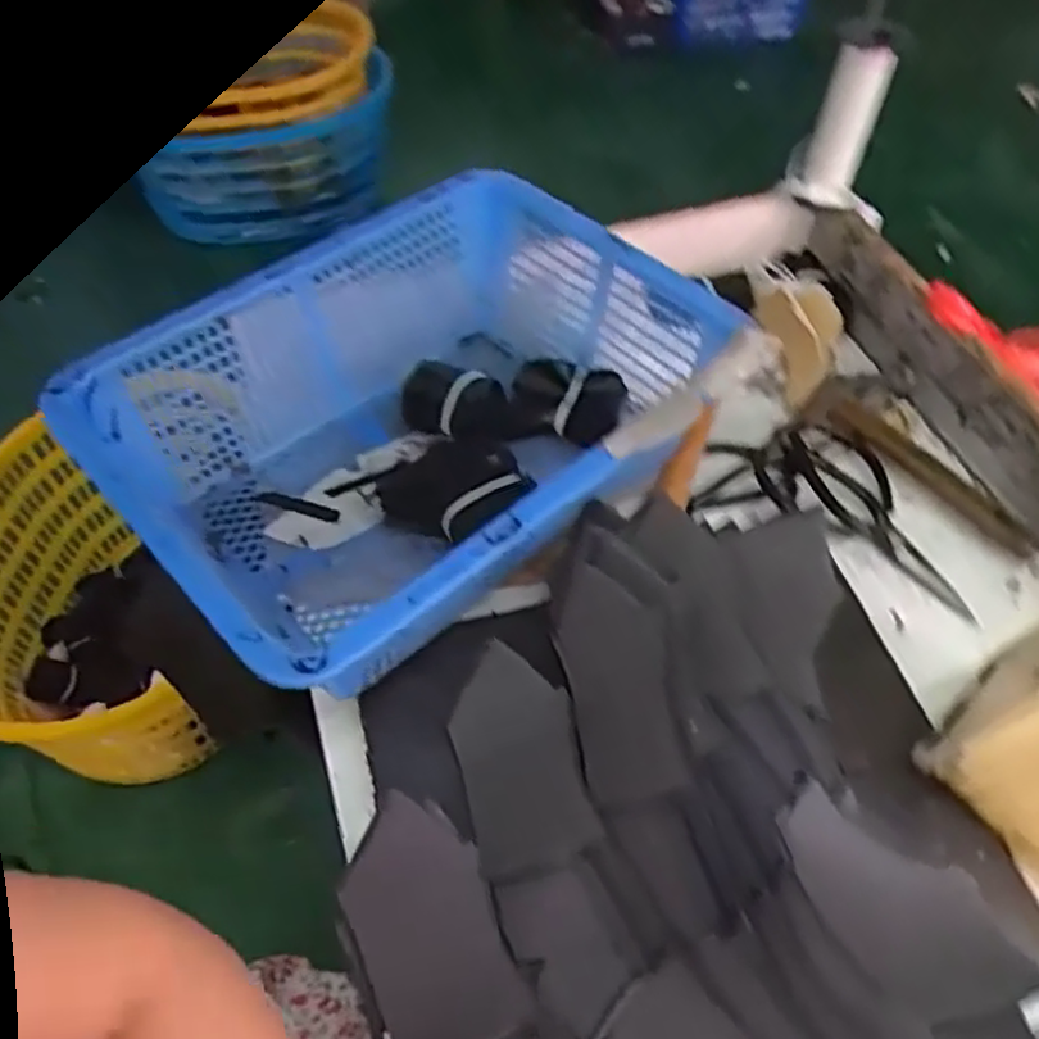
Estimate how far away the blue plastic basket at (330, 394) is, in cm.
62.8
